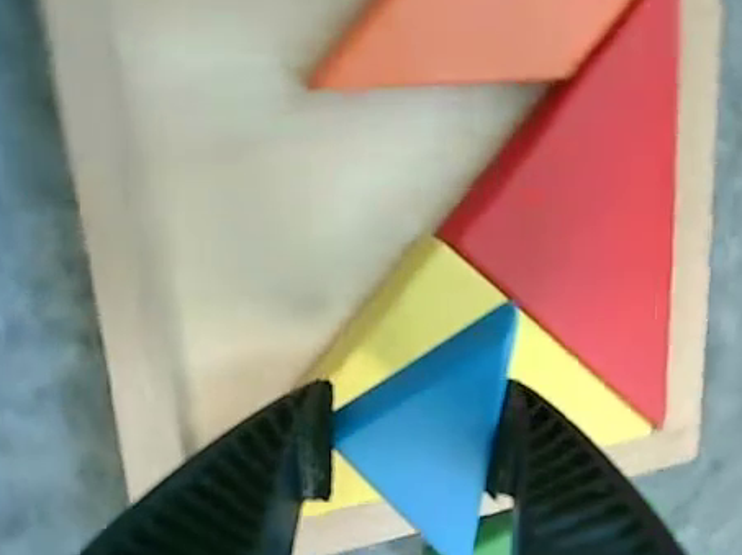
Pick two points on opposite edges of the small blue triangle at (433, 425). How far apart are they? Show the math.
Physical size ~ 2.4 cm
Opposite edges: (343, 407), (492, 438)
Size in the image = sqrt((492 - 343)**2 + (438 - 407)**2) = 152 px
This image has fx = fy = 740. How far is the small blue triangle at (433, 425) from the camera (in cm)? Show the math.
Depth = focal length * physical size / size in the image = 740 * 2.4 / 152 = 11.7 cm
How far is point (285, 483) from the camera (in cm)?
10.0
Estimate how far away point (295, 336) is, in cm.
13.7
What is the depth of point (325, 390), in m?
0.116
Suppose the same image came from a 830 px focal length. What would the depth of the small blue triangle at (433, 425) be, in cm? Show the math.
Depth = focal length * physical size / size in the image = 830 * 2.4 / 152 = 13.1 cm
